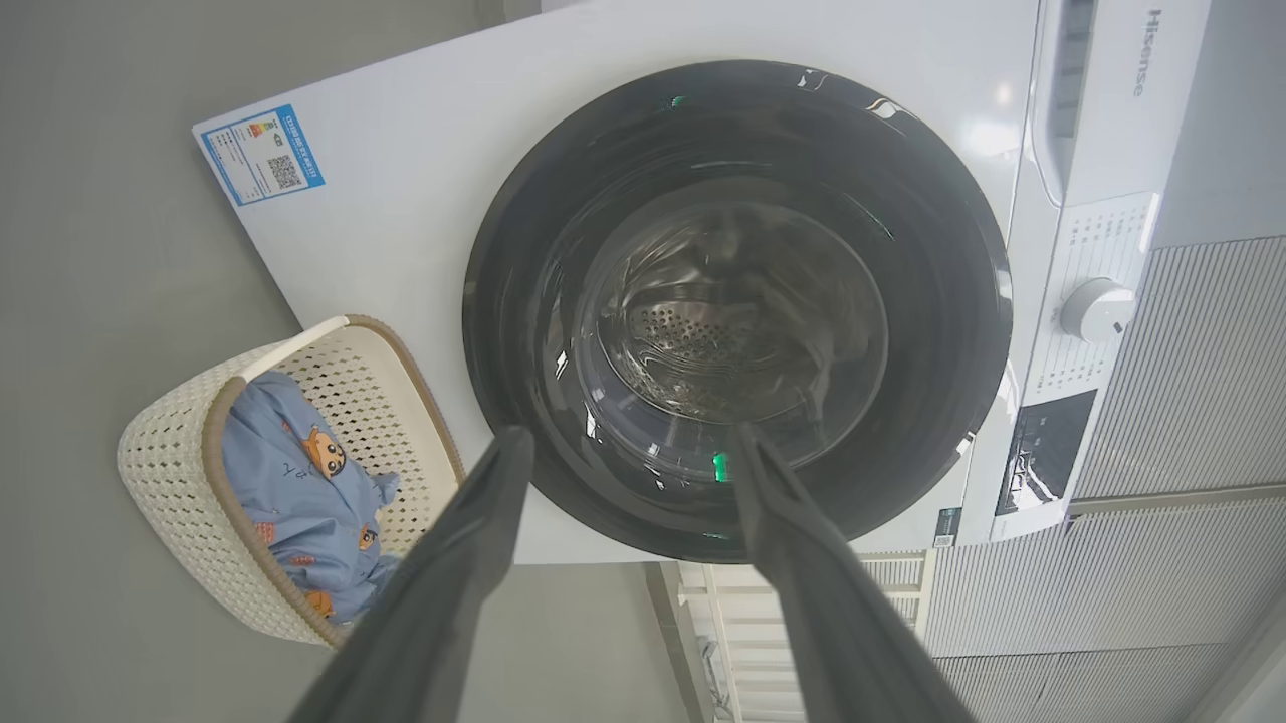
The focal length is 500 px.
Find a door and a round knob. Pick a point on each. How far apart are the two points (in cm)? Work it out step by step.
Door: at (521, 261), depth ≈ 40.8 cm
Round knob: at (1096, 309), depth ≈ 41.7 cm
Difference in the image plane ≈ 48.9 cm
Depth difference = 41.7 - 40.8 = 0.9 cm
Straight-line distance = √(difference in the image plane² + depth difference²) = √(48.9² + 0.9²) = 48.9 cm
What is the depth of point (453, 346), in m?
0.492
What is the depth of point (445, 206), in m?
0.421
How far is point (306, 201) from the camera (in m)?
0.427
